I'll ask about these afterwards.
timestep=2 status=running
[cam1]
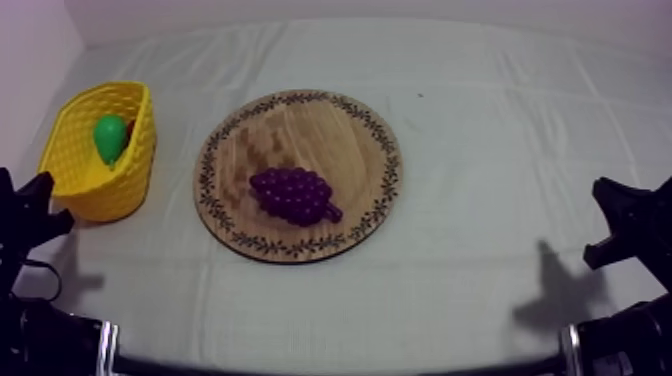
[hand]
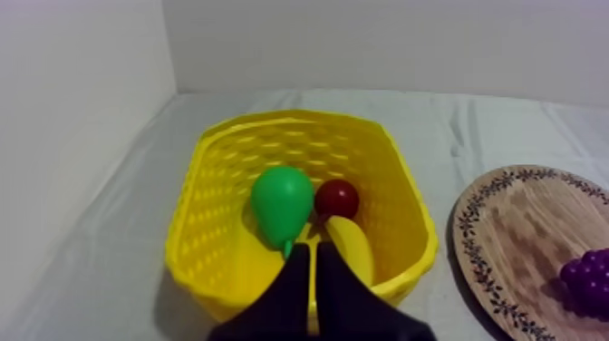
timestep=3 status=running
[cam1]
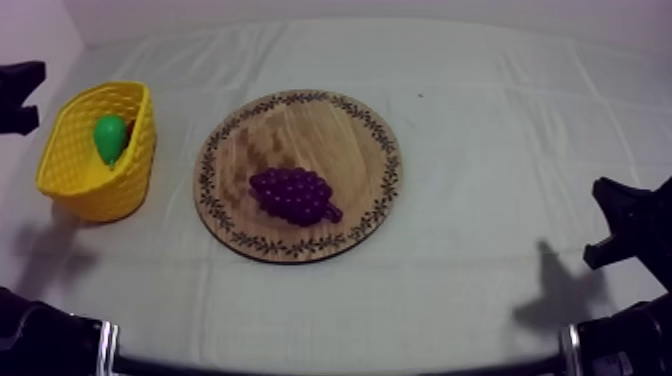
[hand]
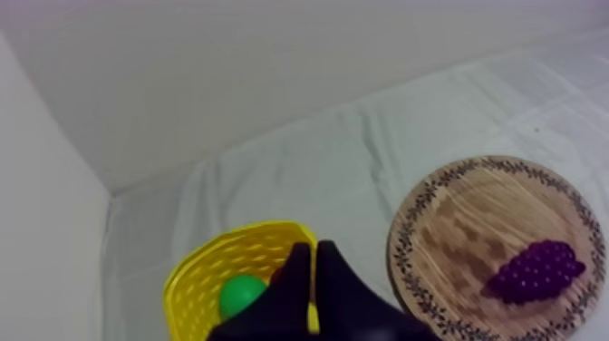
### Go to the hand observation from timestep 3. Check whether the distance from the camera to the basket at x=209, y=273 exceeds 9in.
yes

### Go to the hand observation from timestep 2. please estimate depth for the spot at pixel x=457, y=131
20.9in

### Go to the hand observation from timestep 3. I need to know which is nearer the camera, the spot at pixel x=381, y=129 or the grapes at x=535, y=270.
the grapes at x=535, y=270

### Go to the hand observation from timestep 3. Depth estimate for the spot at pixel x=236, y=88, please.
26.1in

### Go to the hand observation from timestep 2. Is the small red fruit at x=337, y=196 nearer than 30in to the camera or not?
yes

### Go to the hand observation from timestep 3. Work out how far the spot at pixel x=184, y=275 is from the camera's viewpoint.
15.5in

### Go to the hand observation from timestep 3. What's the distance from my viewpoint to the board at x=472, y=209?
18.1in

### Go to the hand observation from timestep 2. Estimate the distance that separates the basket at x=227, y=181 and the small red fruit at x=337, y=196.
4.7in

